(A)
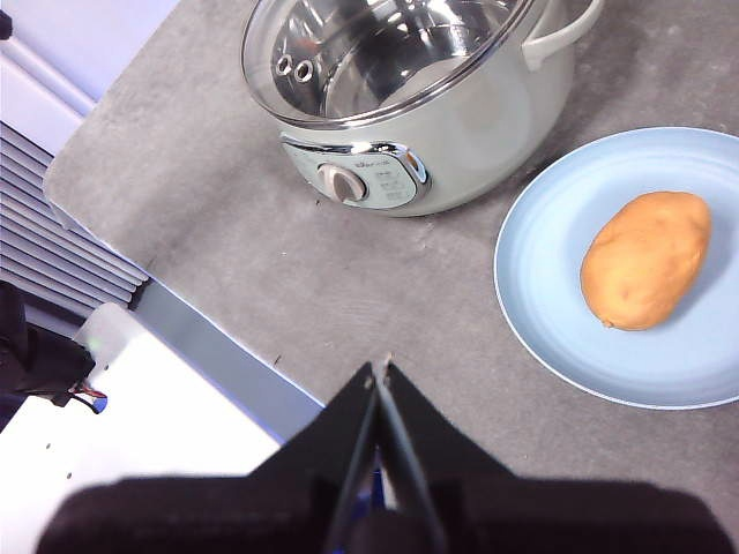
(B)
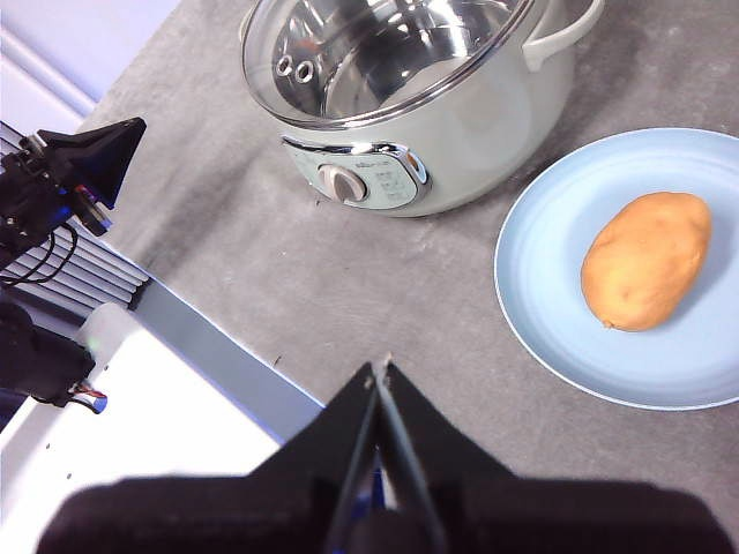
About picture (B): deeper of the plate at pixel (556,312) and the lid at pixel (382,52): lid
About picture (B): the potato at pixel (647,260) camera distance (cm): 31
